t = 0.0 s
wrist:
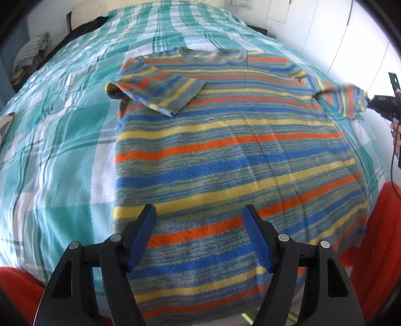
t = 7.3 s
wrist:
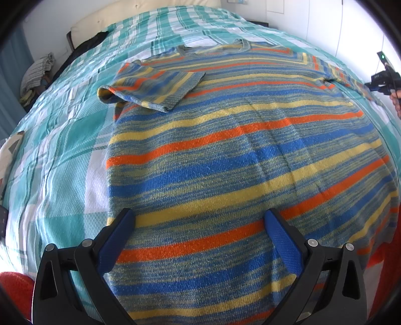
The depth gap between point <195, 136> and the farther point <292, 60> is 9.6 centimeters.
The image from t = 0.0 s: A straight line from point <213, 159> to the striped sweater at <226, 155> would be 1.4 centimeters long.
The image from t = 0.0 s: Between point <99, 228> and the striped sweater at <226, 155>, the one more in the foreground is point <99, 228>.
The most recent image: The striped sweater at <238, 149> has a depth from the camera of 12.2 centimeters.
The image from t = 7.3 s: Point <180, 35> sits 37.3 centimeters from the camera.
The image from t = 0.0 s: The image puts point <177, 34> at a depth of 37.4 centimeters.
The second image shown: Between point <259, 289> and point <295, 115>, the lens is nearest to point <259, 289>.
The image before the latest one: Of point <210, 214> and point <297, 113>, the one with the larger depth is point <297, 113>.
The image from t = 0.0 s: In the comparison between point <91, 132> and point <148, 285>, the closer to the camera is point <148, 285>.
